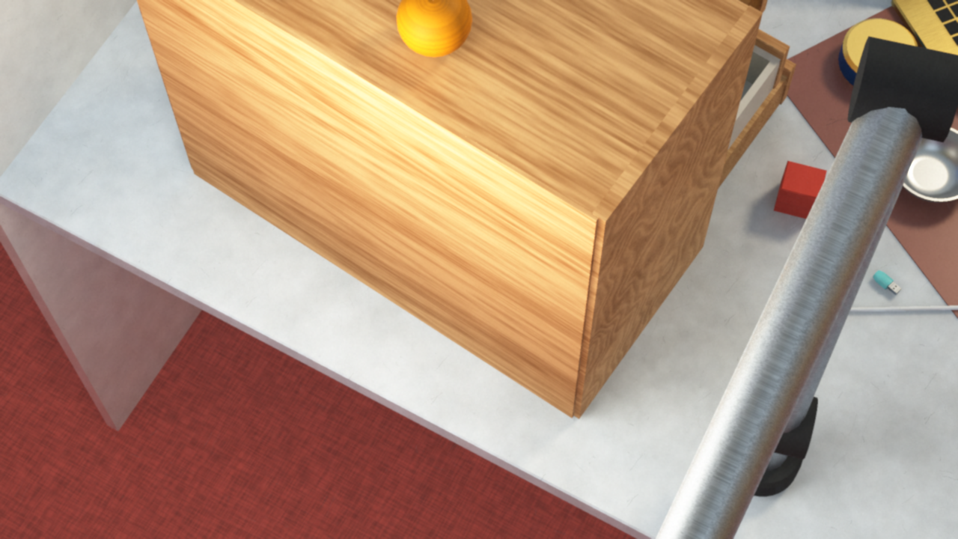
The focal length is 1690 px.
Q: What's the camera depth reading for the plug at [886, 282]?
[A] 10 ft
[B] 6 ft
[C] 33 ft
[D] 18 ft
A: [B] 6 ft
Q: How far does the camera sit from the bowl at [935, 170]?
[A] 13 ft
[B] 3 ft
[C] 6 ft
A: [C] 6 ft
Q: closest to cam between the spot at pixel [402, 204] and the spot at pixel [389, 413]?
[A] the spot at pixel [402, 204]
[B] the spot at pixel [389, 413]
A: [A] the spot at pixel [402, 204]
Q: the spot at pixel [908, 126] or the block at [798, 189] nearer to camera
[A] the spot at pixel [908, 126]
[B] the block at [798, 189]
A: [A] the spot at pixel [908, 126]
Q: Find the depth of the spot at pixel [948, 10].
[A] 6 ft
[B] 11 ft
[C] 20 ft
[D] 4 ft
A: [A] 6 ft
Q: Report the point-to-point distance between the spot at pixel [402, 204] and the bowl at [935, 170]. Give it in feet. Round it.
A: 2 ft
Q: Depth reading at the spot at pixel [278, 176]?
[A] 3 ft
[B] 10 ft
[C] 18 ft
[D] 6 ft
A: [D] 6 ft
